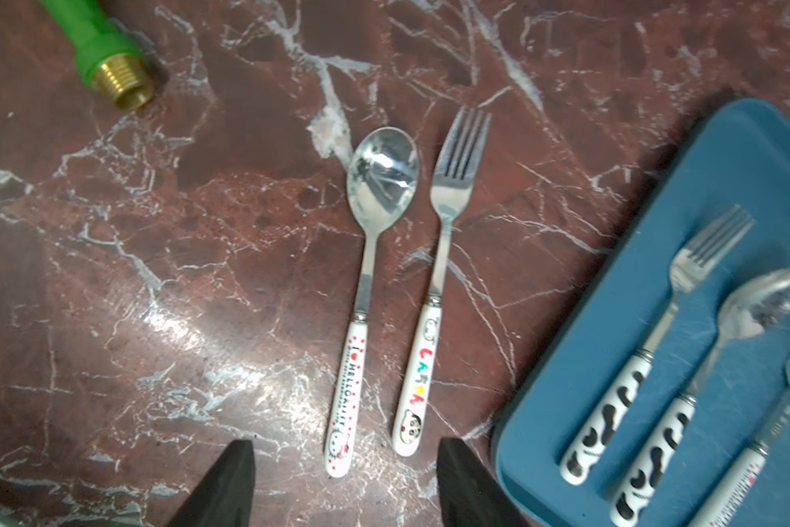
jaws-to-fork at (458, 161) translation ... Right: 6.3 cm, up: 3.8 cm, forward: 13.5 cm
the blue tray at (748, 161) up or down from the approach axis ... Up
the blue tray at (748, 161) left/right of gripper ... Right
